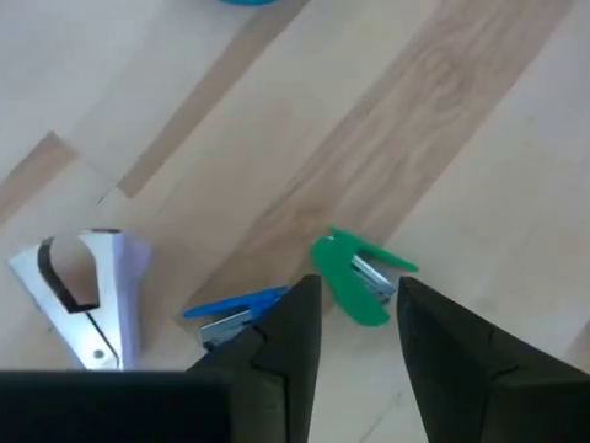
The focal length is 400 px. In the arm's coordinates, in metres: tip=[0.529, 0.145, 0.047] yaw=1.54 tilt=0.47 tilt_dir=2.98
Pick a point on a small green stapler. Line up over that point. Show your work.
Small green stapler: at (352, 277)
Where the gripper would land: (341, 283)
Gap right in the picture ~ 0.004 m
Gap up in the picture ~ 0.002 m
Picture right, in the arm's axes = (cos(yaw), sin(yaw)) = (cos(1.54), sin(1.54)) = (0.031, 1.000)
Picture up, in the arm's axes = (-sin(yaw), cos(yaw)) = (-1.000, 0.031)
Move = gap right * picture right + gap up * picture up = 0.004 * (0.031, 1.000) + 0.002 * (-1.000, 0.031) = (-0.002, 0.004) m
New position = tip + move = (0.529, 0.145) + (-0.002, 0.004) = (0.527, 0.149) m
Length of the move = sqrt((-0.002)**2 + 0.004**2) = 0.004 m
Lined up already (within 0.02 m)? 0.004 < 0.02, so yes
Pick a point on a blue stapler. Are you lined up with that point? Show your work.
Blue stapler: at (230, 313)
Where the gripper would land: (341, 283)
Gap right in the picture ~ -0.044 m
Gap up in the picture ~ -0.012 m
Picture right, in the arm's axes = (cos(yaw), sin(yaw)) = (cos(1.54), sin(1.54)) = (0.031, 1.000)
Picture up, in the arm's axes = (-sin(yaw), cos(yaw)) = (-1.000, 0.031)
Move = gap right * picture right + gap up * picture up = -0.044 * (0.031, 1.000) + (-0.012) * (-1.000, 0.031) = (0.011, -0.044) m
New position = tip + move = (0.529, 0.145) + (0.011, -0.044) = (0.540, 0.101) m
Length of the move = sqrt(0.011**2 + (-0.044)**2) = 0.045 m
Lined up (within 0.02 m)? 0.045 >= 0.02, so no
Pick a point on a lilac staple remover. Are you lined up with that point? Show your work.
Lilac staple remover: at (113, 291)
Where the gripper would land: (341, 283)
Gap right in the picture ~ -0.083 m
Gap up in the picture ~ -0.003 m
Picture right, in the arm's axes = (cos(yaw), sin(yaw)) = (cos(1.54), sin(1.54)) = (0.031, 1.000)
Picture up, in the arm's axes = (-sin(yaw), cos(yaw)) = (-1.000, 0.031)
Move = gap right * picture right + gap up * picture up = -0.083 * (0.031, 1.000) + (-0.003) * (-1.000, 0.031) = (0.000, -0.083) m
New position = tip + move = (0.529, 0.145) + (0.000, -0.083) = (0.529, 0.062) m
Length of the move = sqrt(0.000**2 + (-0.083)**2) = 0.083 m
Lined up (within 0.02 m)? 0.083 >= 0.02, so no
